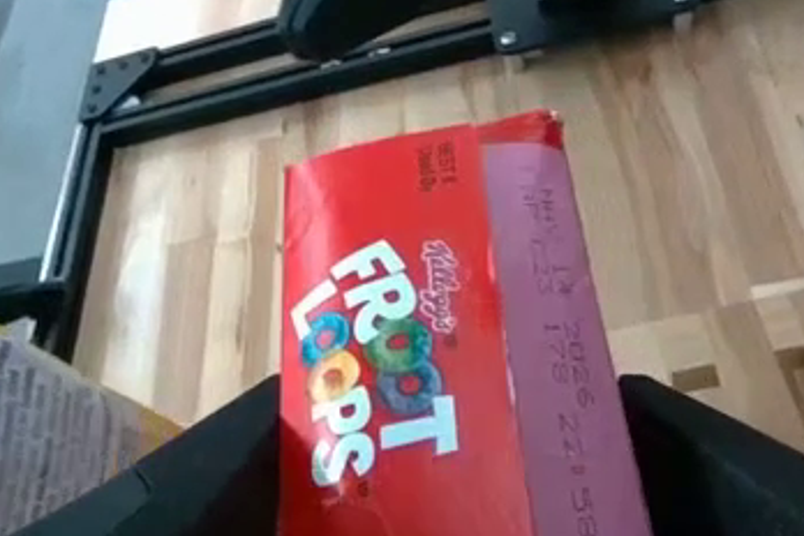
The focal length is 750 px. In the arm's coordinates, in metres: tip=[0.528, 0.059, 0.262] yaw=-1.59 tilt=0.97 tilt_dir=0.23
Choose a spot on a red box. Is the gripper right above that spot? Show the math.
Red box: at (453, 414)
Spot straight below the gripper: (469, 411)
Offset right in the picture ≈ 0.004 m
Offset up in the picture ≈ -0.011 m
Picture right, in the arm's axes = (cos(yaw), sin(yaw)) = (cos(-1.59), sin(-1.59)) = (-0.019, -1.000)
Picture up, in the arm's axes = (-sin(yaw), cos(yaw)) = (1.000, -0.019)
Move = offset right * picture right + offset up * picture up = 0.004 * (-0.019, -1.000) + (-0.011) * (1.000, -0.019) = (-0.011, -0.004) m
Target = tip + move = (0.528, 0.059) + (-0.011, -0.004) = (0.517, 0.055) m
Distance to move = sqrt((-0.011)^2 + (-0.004)^2) = 0.012 m
Lined up (within 0.02 m)? 0.012 < 0.02, so yes
